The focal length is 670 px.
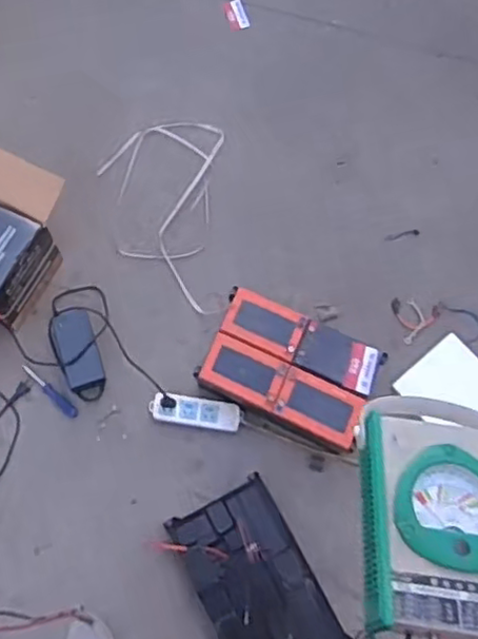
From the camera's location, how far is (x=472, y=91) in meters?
1.726

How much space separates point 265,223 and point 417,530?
1.112m

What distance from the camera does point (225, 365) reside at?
140.1cm

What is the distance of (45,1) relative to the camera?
70.24 inches

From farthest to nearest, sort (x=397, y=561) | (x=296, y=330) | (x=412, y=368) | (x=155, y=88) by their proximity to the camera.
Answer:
1. (x=155, y=88)
2. (x=412, y=368)
3. (x=296, y=330)
4. (x=397, y=561)

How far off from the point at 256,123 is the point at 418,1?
1.640ft

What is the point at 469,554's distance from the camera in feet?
1.723

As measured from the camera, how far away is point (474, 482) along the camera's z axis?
0.549 m

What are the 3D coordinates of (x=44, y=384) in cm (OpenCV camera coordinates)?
(-41.7, 13.1, 142.7)

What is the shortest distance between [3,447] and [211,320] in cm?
50.7

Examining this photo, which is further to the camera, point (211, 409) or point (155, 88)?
point (155, 88)

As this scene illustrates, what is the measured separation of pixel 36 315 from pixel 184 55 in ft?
2.793

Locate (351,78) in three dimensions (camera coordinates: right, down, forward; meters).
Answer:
(0.272, -0.597, 1.631)

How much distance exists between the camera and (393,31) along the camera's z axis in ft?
5.552

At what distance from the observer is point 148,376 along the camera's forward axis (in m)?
1.427

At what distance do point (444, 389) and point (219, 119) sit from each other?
83.1cm

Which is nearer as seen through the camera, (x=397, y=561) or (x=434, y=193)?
(x=397, y=561)

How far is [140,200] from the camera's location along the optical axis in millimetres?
1545

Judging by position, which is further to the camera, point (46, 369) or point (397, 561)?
point (46, 369)

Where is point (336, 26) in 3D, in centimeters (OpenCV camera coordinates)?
(25.6, -77.6, 172.6)

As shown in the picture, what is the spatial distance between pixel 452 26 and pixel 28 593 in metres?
1.612

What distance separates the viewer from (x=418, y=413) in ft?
1.867

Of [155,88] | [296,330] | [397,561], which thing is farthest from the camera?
[155,88]
